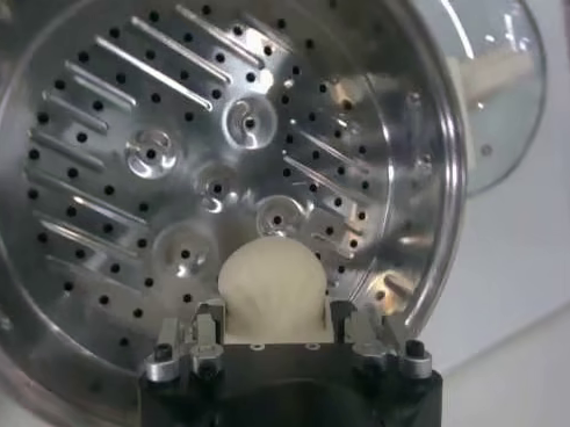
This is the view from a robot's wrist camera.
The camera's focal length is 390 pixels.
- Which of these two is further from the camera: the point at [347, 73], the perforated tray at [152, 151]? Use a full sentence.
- Out of the point at [347, 73] and the perforated tray at [152, 151], the one further from the camera is the point at [347, 73].
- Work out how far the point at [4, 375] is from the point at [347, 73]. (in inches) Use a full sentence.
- The vector from the point at [4, 375] to the point at [347, 73] has a length of 11.1 inches.
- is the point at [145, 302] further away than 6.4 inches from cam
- Yep.
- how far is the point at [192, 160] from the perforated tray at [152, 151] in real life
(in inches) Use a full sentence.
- A straight line from the perforated tray at [152, 151] to the point at [192, 160] would be 1.1 inches long.
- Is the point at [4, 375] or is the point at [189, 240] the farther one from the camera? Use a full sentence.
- From the camera's viewpoint, the farther of the point at [4, 375] and the point at [189, 240] is the point at [189, 240].
